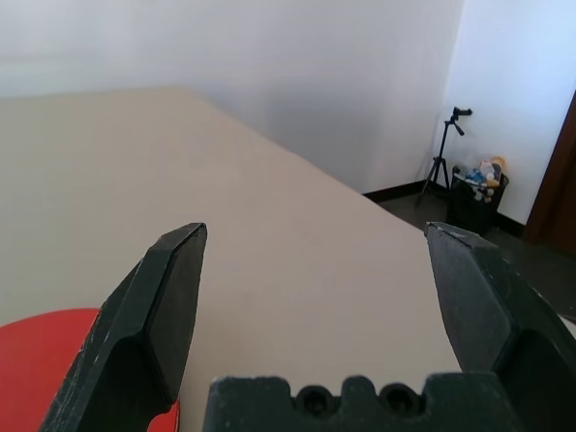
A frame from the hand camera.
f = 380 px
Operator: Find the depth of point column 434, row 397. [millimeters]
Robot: 61 millimeters.
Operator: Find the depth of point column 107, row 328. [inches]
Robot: 3.0 inches.
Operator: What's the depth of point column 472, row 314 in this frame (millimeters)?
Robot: 91 millimeters.
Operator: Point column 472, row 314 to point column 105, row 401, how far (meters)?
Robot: 0.081 meters.
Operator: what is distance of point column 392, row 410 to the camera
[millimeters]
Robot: 61 millimeters.
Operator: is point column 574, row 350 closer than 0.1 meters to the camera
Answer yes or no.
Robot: Yes.
